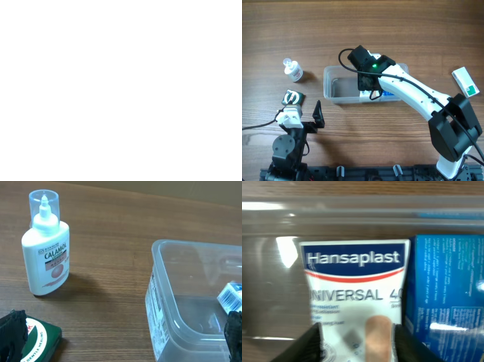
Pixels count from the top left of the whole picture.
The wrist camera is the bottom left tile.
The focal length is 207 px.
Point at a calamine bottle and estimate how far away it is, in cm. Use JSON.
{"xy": [46, 251], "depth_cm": 23.6}
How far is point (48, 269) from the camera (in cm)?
25.3
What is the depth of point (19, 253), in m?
0.338
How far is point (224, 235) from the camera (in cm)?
49.1
